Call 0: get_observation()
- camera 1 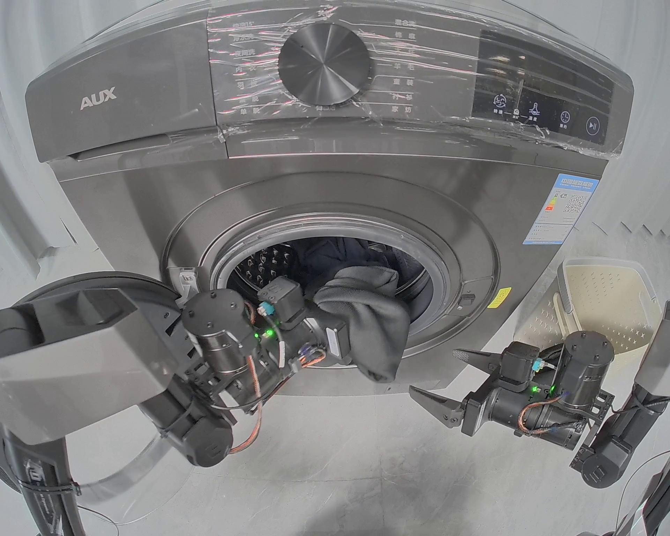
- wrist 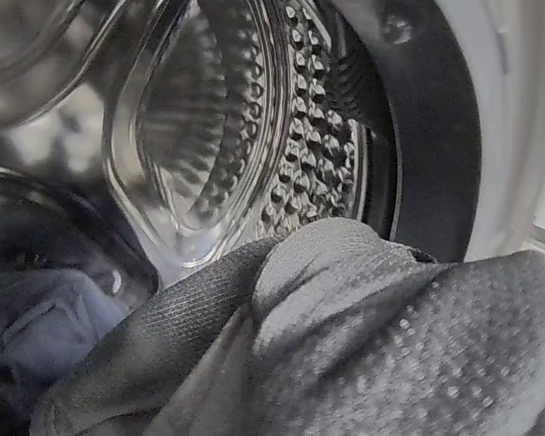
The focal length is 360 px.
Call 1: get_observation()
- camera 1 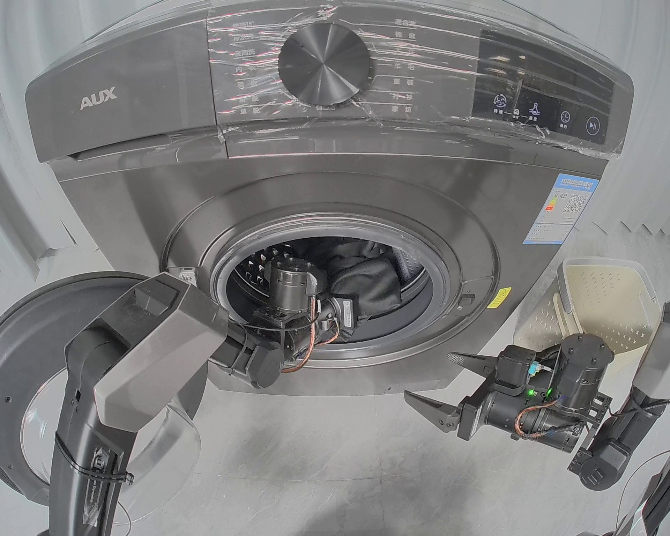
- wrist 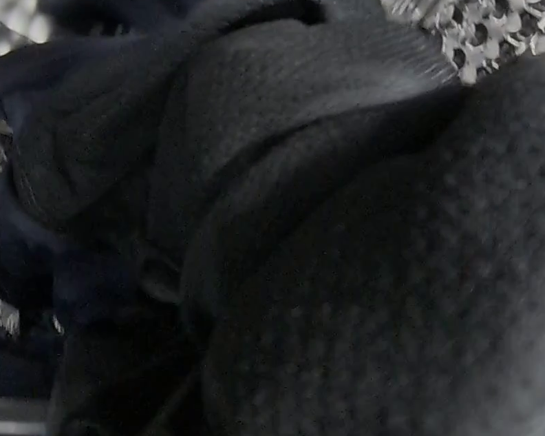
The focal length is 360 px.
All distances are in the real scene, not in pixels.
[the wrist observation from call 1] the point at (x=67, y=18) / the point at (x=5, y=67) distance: 0.069 meters
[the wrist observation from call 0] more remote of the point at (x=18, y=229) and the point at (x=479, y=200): the point at (x=18, y=229)
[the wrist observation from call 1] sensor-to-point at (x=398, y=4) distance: 0.268 meters
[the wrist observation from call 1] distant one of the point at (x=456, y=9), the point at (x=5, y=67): the point at (x=456, y=9)
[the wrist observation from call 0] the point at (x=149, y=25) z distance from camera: 0.284 meters
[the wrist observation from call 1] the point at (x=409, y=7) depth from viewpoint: 0.270 meters
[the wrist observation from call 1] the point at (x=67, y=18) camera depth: 0.214 meters
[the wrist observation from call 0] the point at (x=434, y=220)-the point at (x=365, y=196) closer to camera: the point at (x=434, y=220)
